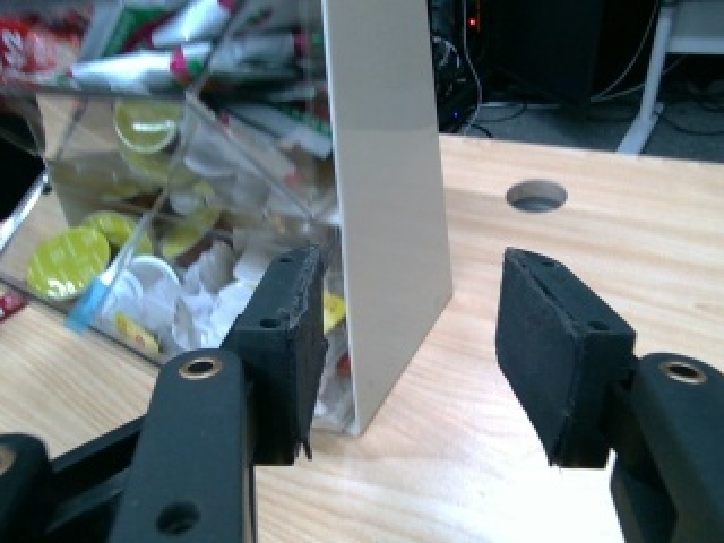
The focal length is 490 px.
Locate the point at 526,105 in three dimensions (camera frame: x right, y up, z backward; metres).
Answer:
(0.656, 0.665, -1.946)

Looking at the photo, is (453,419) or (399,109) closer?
(399,109)

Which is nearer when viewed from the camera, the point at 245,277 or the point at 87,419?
the point at 245,277

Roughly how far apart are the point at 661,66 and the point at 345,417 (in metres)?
1.719

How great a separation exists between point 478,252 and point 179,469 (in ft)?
1.118

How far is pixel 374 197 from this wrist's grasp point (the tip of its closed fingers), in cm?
12.6

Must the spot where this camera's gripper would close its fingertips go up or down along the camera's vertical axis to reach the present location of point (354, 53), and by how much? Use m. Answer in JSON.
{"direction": "up", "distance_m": 0.092}

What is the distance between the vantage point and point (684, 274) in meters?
0.319

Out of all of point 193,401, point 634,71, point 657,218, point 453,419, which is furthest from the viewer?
point 634,71

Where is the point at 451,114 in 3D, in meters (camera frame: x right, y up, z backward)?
(0.342, 0.601, -1.872)

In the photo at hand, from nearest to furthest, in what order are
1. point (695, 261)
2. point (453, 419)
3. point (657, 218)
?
point (453, 419)
point (695, 261)
point (657, 218)

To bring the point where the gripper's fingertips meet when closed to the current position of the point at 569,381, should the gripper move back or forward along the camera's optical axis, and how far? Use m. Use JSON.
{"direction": "back", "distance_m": 0.038}

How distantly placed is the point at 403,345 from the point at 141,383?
18.6 centimetres

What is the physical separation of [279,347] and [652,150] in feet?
5.940

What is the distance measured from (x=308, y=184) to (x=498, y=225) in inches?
8.96

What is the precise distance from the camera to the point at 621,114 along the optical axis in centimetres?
175.4

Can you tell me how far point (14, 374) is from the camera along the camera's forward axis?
37.5cm

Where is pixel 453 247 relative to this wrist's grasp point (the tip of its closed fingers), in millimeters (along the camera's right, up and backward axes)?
(60, 25, -271)

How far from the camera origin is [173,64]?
16.8 centimetres

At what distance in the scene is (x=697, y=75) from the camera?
6.002 feet

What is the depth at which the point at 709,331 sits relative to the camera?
0.930ft

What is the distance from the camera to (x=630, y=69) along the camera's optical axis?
1720 millimetres

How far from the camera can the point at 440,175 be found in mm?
285

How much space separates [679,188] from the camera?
384 mm

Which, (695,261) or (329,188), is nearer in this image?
(329,188)

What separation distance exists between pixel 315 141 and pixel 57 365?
298 millimetres

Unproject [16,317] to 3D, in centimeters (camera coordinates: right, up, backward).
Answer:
(-29.8, -4.0, -42.8)
